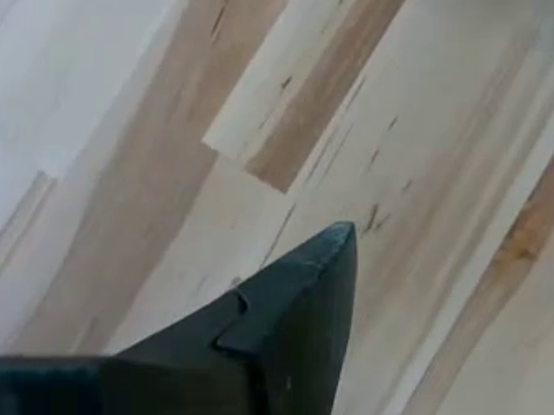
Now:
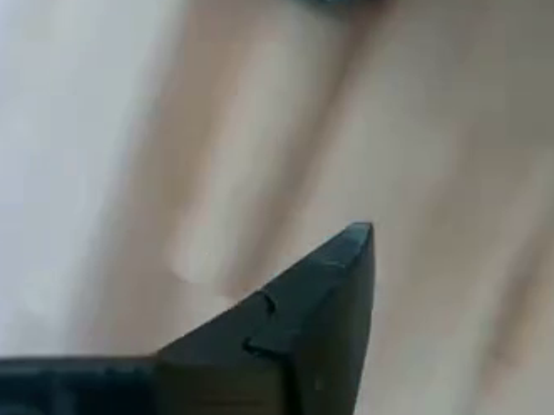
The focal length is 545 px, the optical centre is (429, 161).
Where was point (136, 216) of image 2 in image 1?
[176, 84]
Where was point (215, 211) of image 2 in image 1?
[258, 87]
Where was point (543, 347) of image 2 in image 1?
out of view
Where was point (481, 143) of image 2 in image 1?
[526, 49]
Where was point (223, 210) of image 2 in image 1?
[267, 86]
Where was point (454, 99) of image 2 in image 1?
[506, 8]
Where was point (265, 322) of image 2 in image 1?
on the gripper
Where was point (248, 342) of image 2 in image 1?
on the gripper
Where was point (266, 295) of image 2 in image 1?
on the gripper
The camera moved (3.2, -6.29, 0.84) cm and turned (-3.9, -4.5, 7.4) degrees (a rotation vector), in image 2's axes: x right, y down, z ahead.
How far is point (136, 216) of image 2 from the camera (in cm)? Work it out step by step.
Match in image 1: (176, 84)
Lens distortion: small
Without the rotation = (176, 84) rotated by (3.9, 4.5, -7.4) degrees = (214, 79)
Shift in y = 79 − 216 = -137 px
Pixels from centre = 79 − 161 = -82 px
Depth = (focal length × move down − pixels from centre × move ahead) ÷ shift = (545 × (-6.29) − (-82) × 0.84) ÷ (-137) = (-3428.05 − (-68.88)) ÷ (-137) = -3359.17 ÷ (-137) = 24.5 cm
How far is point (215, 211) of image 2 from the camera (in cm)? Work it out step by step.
Match in image 1: (258, 87)
Lens distortion: small
Without the rotation = (258, 87) rotated by (3.9, 4.5, -7.4) degrees = (292, 71)
Shift in y = 71 − 211 = -140 px
Pixels from centre = 71 − 161 = -90 px
Depth = (focal length × move down − pixels from centre × move ahead) ÷ shift = (545 × (-6.29) − (-90) × 0.84) ÷ (-140) = (-3428.05 − (-75.6)) ÷ (-140) = -3352.45 ÷ (-140) = 23.9 cm
